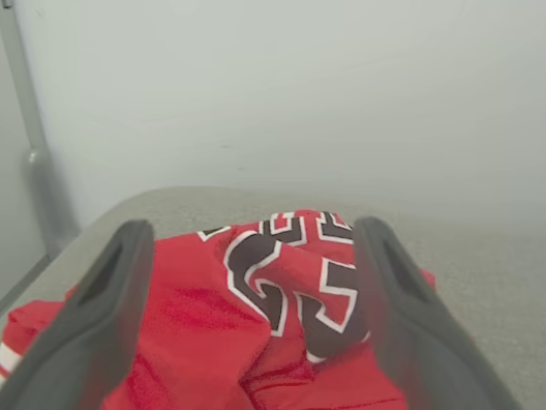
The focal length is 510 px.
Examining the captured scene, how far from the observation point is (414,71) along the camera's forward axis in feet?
1.751

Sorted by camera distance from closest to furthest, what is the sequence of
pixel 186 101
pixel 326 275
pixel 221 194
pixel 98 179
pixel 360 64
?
pixel 326 275
pixel 221 194
pixel 360 64
pixel 186 101
pixel 98 179

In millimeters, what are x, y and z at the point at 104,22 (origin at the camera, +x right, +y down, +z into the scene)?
(-197, -216, 592)

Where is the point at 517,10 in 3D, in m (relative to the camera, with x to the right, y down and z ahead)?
(0.236, -0.187, 0.477)

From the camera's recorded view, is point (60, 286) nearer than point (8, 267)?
Yes

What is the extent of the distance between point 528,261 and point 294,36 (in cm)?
32.7

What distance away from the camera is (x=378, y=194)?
2.055ft

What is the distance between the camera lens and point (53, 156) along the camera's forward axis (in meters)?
0.731

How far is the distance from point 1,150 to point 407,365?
0.677 metres

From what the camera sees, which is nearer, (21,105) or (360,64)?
(360,64)

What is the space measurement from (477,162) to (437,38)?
14.9 centimetres

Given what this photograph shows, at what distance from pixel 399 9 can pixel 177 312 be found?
407 mm

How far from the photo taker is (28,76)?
2.163 feet

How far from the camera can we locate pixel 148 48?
1.957 feet

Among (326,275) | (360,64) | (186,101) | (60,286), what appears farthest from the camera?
(186,101)

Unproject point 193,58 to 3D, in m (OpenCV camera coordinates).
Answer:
(-0.091, -0.172, 0.590)

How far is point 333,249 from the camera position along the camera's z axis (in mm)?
273

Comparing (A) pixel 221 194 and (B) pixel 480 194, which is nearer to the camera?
(A) pixel 221 194

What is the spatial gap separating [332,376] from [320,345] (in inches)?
0.63

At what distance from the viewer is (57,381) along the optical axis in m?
0.069

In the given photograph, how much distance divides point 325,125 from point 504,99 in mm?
194

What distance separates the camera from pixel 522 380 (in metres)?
0.283

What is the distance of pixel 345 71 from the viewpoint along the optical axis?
1.811 feet
